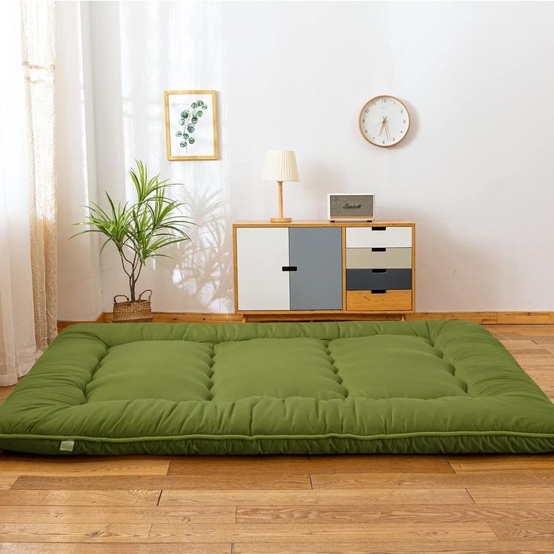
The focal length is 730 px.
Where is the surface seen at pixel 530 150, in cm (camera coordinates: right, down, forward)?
(164, -82, 474)

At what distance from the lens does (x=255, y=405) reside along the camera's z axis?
99.2 inches

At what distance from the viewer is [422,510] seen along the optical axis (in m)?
2.11

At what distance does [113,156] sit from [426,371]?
9.39 feet

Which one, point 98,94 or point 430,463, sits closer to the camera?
point 430,463

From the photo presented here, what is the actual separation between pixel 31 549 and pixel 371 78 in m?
3.67

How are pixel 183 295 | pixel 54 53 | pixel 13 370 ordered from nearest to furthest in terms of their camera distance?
pixel 13 370
pixel 54 53
pixel 183 295

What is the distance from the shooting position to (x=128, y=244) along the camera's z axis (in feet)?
16.3

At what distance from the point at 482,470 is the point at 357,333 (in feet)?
3.80

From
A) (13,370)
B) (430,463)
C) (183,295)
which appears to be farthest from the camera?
(183,295)

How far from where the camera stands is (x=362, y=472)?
2365 mm

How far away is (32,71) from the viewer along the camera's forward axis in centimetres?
395

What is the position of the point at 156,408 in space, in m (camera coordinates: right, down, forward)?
(-0.41, 0.45, 2.51)

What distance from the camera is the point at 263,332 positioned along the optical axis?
11.3 feet

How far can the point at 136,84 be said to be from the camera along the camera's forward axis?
480 cm

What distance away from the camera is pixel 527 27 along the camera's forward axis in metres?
4.63

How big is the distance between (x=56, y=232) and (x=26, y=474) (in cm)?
207

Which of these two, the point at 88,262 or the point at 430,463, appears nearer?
the point at 430,463

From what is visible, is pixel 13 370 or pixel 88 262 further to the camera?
pixel 88 262

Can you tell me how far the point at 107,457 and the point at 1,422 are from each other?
0.38 meters

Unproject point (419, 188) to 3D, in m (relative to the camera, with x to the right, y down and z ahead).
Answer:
(0.94, -0.58, 4.81)

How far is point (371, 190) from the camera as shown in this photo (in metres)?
4.84

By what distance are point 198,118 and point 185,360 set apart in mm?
2274
